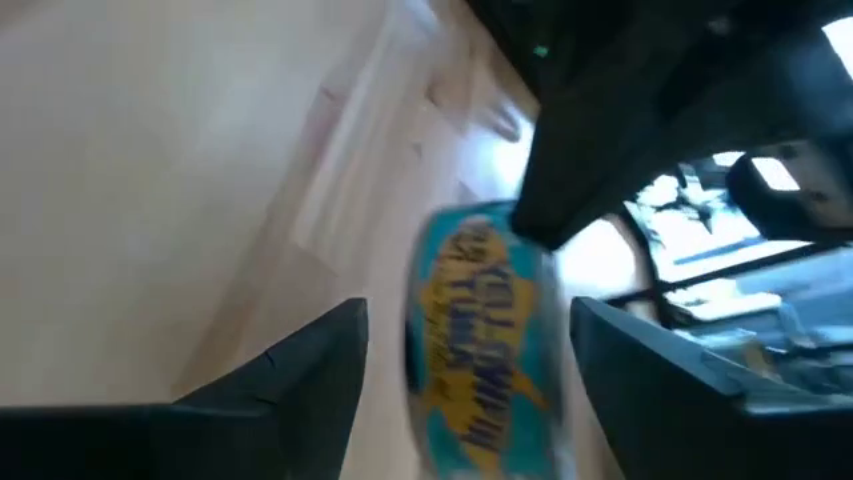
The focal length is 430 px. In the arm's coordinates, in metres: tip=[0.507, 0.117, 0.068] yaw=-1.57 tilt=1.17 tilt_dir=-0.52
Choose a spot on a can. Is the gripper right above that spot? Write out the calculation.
Can: pixel (487, 339)
Going straight down, the gripper lands at: (476, 315)
Error right in the picture ≈ -0.008 m (measured in the arm's xy plane; from this camera angle, the point appears right of the landing spot)
Error up in the picture ≈ -0.011 m
Picture right, in the arm's axes = (cos(yaw), sin(yaw)) = (cos(-1.57), sin(-1.57)) = (0.001, -1.000)
Picture up, in the arm's axes = (-sin(yaw), cos(yaw)) = (1.000, 0.001)
Move = error right × picture right + error up × picture up = -0.008 × (0.001, -1.000) + (-0.011) × (1.000, 0.001) = (-0.011, 0.008) m
Goal = tip + move = (0.507, 0.117) + (-0.011, 0.008) = (0.496, 0.125) m
Length of the move = √((-0.011)² + 0.008²) = 0.014 m
Lined up (within 0.02 m)? 0.014 < 0.02, so yes
